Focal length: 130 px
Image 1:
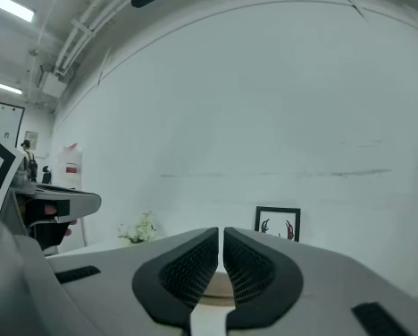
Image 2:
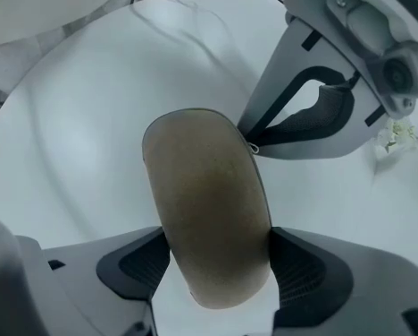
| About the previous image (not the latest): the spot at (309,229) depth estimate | 38 cm |
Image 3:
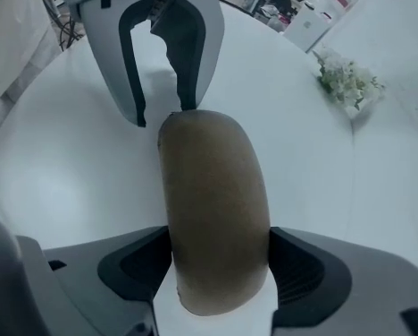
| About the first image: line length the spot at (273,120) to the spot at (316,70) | 31 cm |
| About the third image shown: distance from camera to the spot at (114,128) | 13 cm |
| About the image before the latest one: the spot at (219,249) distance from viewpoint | 7 cm |
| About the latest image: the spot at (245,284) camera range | 7 cm |
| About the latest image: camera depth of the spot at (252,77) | 18 cm |
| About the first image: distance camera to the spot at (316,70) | 38 cm |
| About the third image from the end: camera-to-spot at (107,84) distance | 109 cm |
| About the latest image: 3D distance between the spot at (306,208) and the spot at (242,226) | 15 cm |
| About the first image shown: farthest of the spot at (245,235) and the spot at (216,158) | the spot at (216,158) |
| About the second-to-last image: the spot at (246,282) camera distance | 7 cm |
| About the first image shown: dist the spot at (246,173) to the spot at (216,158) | 13 cm |
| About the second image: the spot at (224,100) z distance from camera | 16 cm |
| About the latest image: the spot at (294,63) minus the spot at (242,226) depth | 15 cm |
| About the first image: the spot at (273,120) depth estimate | 46 cm |
